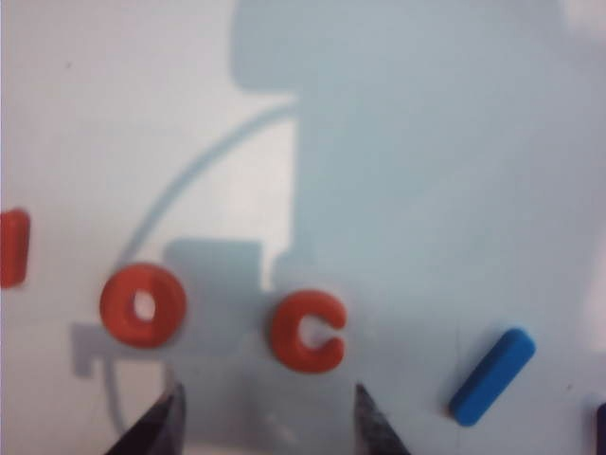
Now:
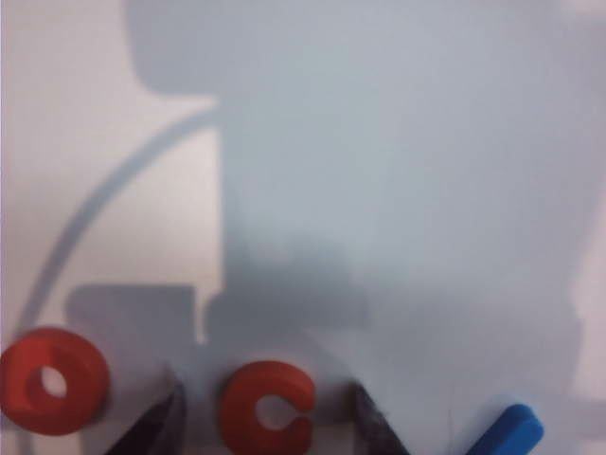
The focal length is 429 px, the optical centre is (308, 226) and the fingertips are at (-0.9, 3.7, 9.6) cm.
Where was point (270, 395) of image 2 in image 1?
[311, 313]
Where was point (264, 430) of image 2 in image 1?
[304, 348]
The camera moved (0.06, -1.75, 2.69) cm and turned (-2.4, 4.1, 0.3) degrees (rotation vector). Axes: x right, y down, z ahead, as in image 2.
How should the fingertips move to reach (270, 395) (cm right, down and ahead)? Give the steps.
Same point in image 1: (311, 313)
Lens distortion: small
Without the rotation = (311, 313) rotated by (2.4, -4.1, -0.3) degrees = (281, 295)
Shift in y = 295 - 395 = -100 px
Pixels from centre = 295 - 226 = 69 px
Depth = (focal length * move down - pixels from centre * move ahead) / shift = (429 * (-1.75) - 69 * 2.69) / (-100) = (-750.75 - 185.61) / (-100) = -936.36 / (-100) = 9.4 cm
Right of the camera = (x - centre x) * depth / focal length = (270 - 308) * 9.4 / 429 = -0.8 cm
Down from the camera = (y - centre y) * depth / focal length = (395 - 226) * 9.4 / 429 = 3.7 cm
From the fingertips = (right, down, depth) - fingertips = (-0.8, 3.7, 9.4) - (-0.9, 3.7, 9.6) = (0.1, 0.0, -0.2) cm
Between the fingers? yes
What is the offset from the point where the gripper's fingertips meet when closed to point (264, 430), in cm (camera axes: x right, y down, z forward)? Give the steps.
Same point in image 1: (304, 348)
Lens distortion: small
Without the rotation = (304, 348) rotated by (2.4, -4.1, -0.3) degrees = (274, 329)
Shift in y = 329 - 430 = -101 px
Pixels from centre = 329 - 226 = 103 px
Depth = (focal length * move down - pixels from centre * move ahead) / shift = (429 * (-1.75) - 103 * 2.69) / (-101) = (-750.75 - 277.07) / (-101) = -1027.82 / (-101) = 10.2 cm
Right of the camera = (x - centre x) * depth / focal length = (264 - 308) * 10.2 / 429 = -1.0 cm
Down from the camera = (y - centre y) * depth / focal length = (430 - 226) * 10.2 / 429 = 4.9 cm
From the fingertips = (right, down, depth) - fingertips = (-1.0, 4.9, 10.2) - (-0.9, 3.7, 9.6) = (-0.1, 1.2, 0.6) cm
Between the fingers? maybe
